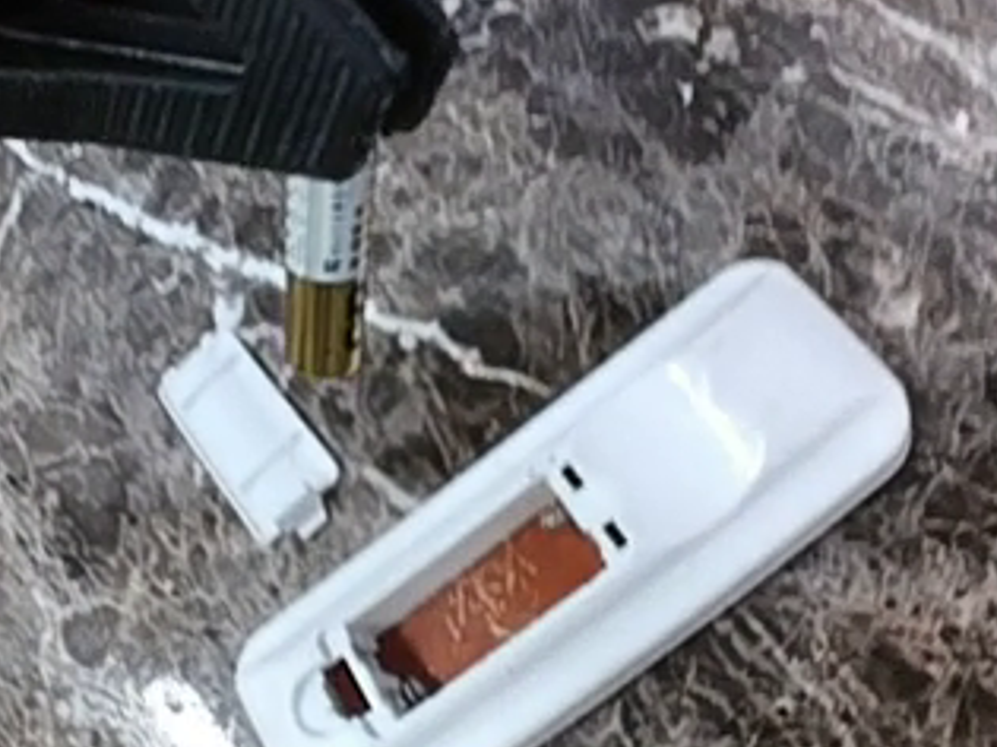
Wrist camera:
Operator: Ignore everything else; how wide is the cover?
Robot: 2.5 cm
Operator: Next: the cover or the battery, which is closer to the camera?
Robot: the battery
